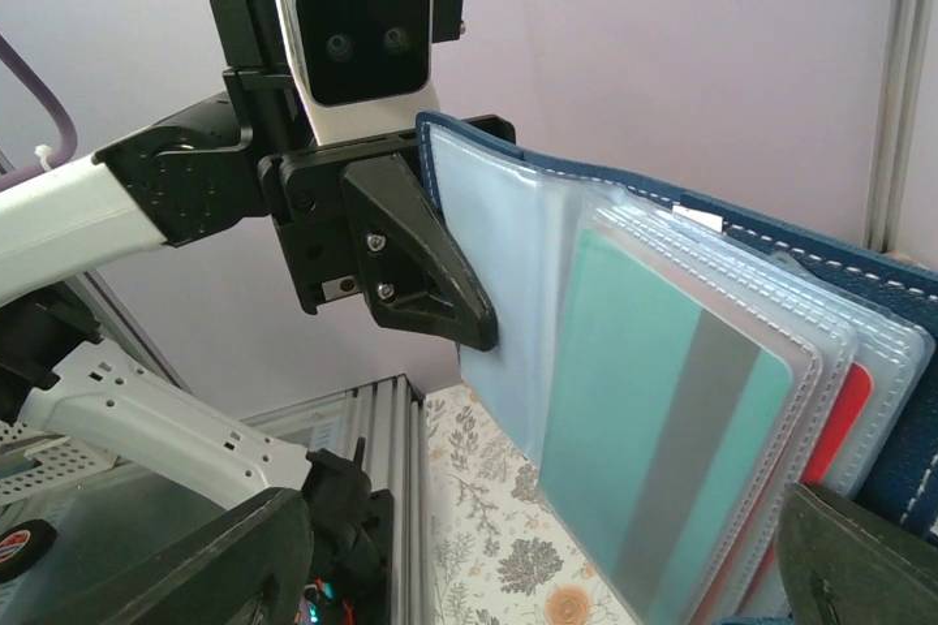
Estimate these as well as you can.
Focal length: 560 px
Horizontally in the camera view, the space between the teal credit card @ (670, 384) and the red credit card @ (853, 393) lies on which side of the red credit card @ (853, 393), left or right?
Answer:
left
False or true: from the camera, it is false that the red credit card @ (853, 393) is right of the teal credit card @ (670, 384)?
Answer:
false
